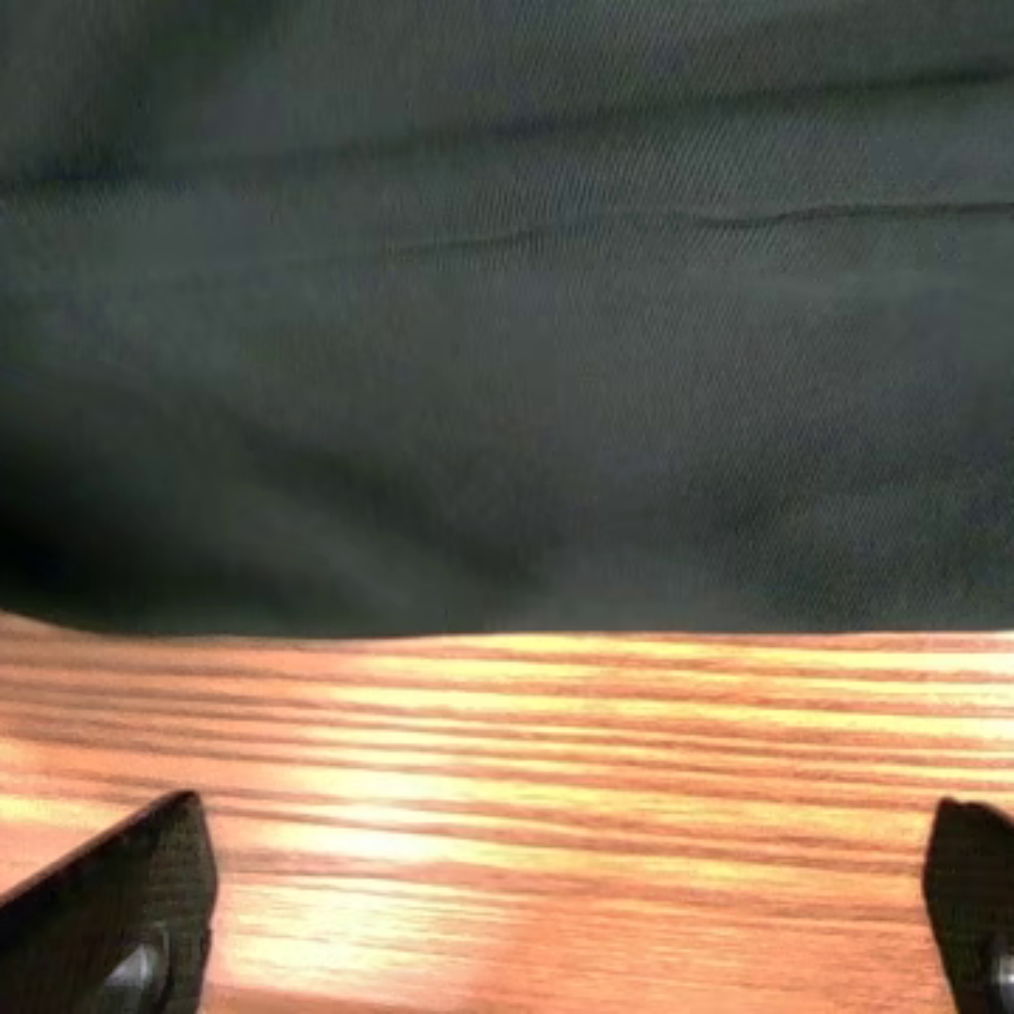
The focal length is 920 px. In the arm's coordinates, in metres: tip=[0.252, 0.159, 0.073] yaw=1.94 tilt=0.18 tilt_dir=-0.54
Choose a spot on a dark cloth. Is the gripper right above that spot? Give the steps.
Dark cloth: pixel (328, 319)
Where the gripper would land: (657, 464)
Offset right in the image ≈ -0.059 m
Offset up in the image ≈ 0.024 m
Image right, in the arm's axes = (cos(yaw), sin(yaw)) = (cos(1.94), sin(1.94)) = (-0.361, 0.933)
Image up, in the arm's axes = (-sin(yaw), cos(yaw)) = (-0.933, -0.361)
Move = offset right × image right + offset up × image up = -0.059 × (-0.361, 0.933) + 0.024 × (-0.933, -0.361) = (-0.001, -0.064) m
New position = tip + move = (0.252, 0.159) + (-0.001, -0.064) = (0.251, 0.095) m
Distance to move = √((-0.001)² + (-0.064)²) = 0.064 m
Lined up (within 0.02 m)? 0.064 ≥ 0.02, so no
